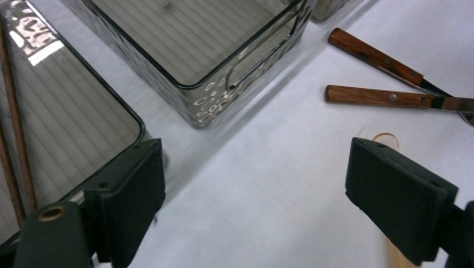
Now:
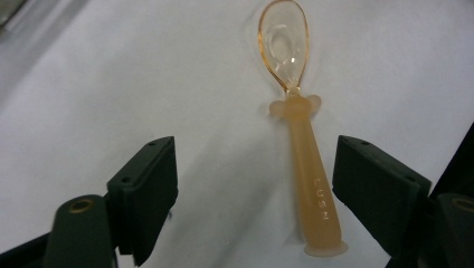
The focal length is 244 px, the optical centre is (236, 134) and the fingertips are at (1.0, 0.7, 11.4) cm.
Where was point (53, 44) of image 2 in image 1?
[235, 134]
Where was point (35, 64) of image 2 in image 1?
[223, 145]
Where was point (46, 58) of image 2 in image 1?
[230, 143]
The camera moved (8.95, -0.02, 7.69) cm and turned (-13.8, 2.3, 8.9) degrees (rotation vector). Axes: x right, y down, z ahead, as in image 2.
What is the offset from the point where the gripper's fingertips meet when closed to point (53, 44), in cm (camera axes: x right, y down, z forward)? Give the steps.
In image 1: (235, 134)
Lens distortion: small
Corrected for the turn = (235, 134) rotated by (13.8, -2.3, -8.9) degrees = (220, 75)
Shift in x = 220 - 53 = 167 px
Pixels from centre = 220 - 236 = -16 px
Depth = (focal length * move right - pixels from centre * move ahead) / shift = (244 * 8.95 - (-16) * 7.69) / 167 = (2183.8 - (-123.04)) / 167 = 2306.84 / 167 = 13.8 cm
Right of the camera: about -10.5 cm
Down from the camera: about -5.2 cm
From the fingertips = (right, down, depth) - fingertips = (-10.5, -5.2, 13.8) - (1.0, 0.7, 11.4) = (-11.5, -5.9, 2.4) cm
Between the fingers? no
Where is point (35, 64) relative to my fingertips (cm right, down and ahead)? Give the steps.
In image 1: (223, 145)
Lens distortion: small
Corrected for the turn = (223, 145) rotated by (13.8, -2.3, -8.9) degrees = (210, 89)
Shift in x = 210 - 35 = 175 px
Pixels from centre = 210 - 236 = -26 px
Depth = (focal length * move right - pixels from centre * move ahead) / shift = (244 * 8.95 - (-26) * 7.69) / 175 = (2183.8 - (-199.94)) / 175 = 2383.74 / 175 = 13.6 cm
Right of the camera: about -11.4 cm
Down from the camera: about -4.0 cm
From the fingertips = (right, down, depth) - fingertips = (-11.4, -4.0, 13.6) - (1.0, 0.7, 11.4) = (-12.4, -4.7, 2.2) cm
Between the fingers? no
